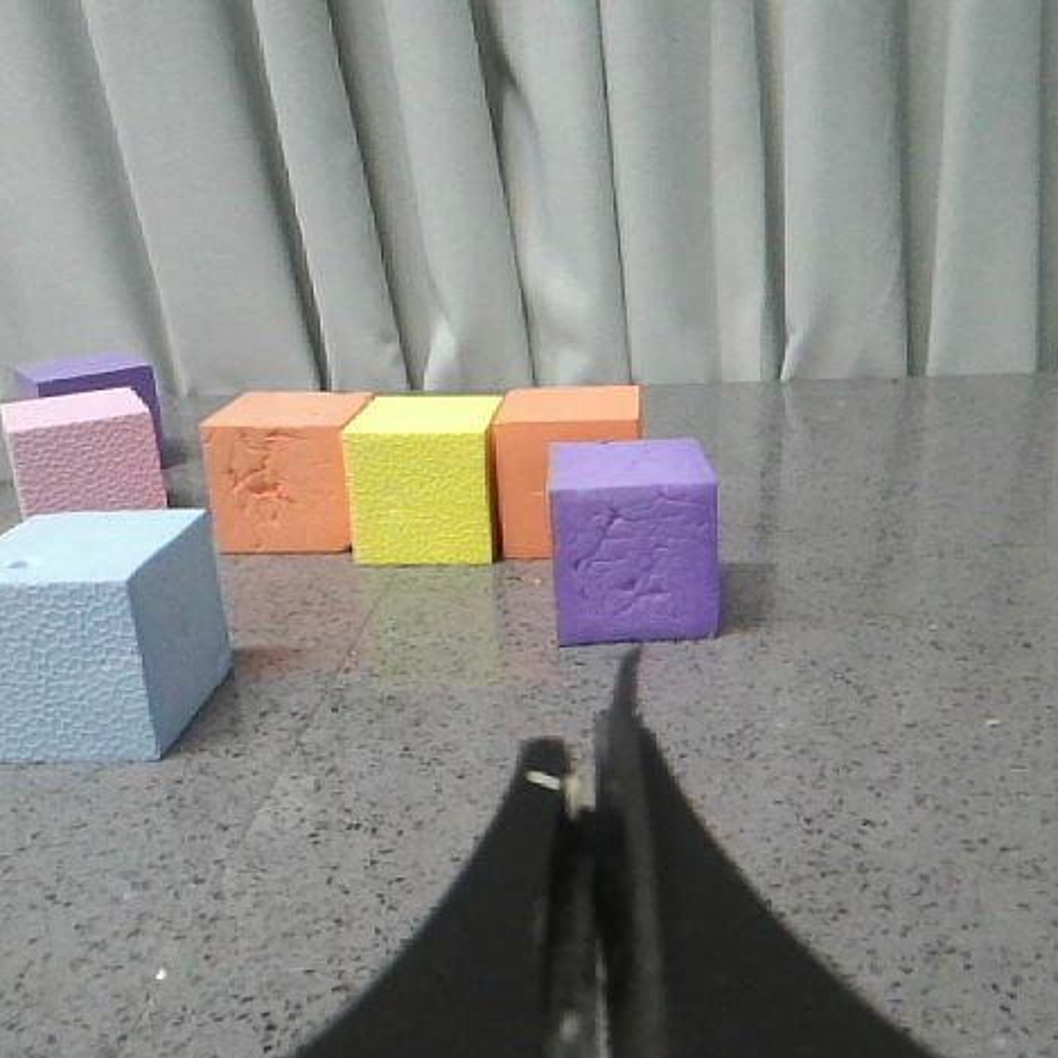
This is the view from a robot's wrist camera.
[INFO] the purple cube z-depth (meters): 0.382
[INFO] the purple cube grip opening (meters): 0.057
